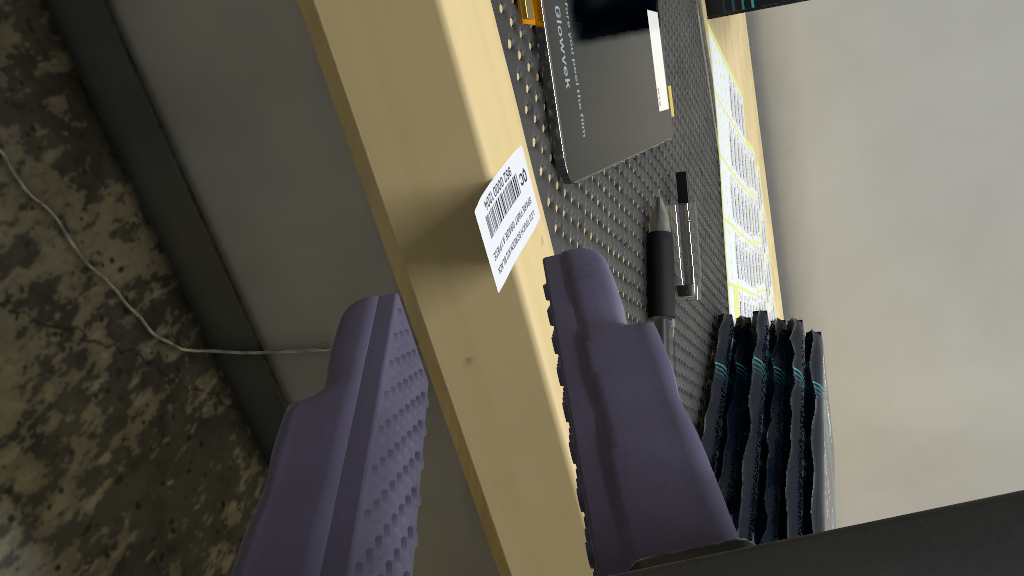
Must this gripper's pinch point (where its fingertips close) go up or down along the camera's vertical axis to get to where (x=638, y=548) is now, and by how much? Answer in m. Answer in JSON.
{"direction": "down", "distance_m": 0.019}

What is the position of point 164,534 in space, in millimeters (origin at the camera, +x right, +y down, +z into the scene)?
(-434, 308, 1068)

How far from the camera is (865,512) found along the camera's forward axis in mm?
993

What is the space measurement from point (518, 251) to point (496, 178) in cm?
1.9

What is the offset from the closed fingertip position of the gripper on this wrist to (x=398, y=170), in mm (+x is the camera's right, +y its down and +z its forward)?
(-21, -33, 43)

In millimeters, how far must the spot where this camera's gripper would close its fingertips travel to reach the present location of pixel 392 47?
66

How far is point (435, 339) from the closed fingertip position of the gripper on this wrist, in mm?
67

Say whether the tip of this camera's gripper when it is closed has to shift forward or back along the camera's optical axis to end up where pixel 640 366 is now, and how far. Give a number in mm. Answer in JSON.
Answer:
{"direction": "back", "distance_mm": 43}

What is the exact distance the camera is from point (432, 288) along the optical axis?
0.210 meters

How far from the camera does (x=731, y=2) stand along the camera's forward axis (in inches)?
20.26

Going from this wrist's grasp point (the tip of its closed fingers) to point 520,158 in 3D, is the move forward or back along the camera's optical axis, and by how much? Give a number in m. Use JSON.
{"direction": "forward", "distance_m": 0.054}

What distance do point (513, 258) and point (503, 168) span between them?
0.068 feet

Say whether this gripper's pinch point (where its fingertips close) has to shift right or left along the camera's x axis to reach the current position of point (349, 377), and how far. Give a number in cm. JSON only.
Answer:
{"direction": "left", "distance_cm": 1.9}

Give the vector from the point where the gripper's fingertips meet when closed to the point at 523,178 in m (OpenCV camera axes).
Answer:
(0.008, -0.032, 0.055)

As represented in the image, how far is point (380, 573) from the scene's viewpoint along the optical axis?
101mm

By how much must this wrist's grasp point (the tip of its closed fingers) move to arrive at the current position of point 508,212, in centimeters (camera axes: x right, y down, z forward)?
(0.4, -2.3, 4.4)

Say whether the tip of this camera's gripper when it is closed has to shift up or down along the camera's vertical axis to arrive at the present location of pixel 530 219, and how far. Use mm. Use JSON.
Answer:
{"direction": "up", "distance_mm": 23}

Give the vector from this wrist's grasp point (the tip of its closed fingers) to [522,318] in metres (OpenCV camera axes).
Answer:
(0.008, 0.001, 0.054)

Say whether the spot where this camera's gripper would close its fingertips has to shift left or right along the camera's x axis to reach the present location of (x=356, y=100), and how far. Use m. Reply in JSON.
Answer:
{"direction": "left", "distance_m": 0.029}

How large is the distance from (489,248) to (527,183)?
33 millimetres
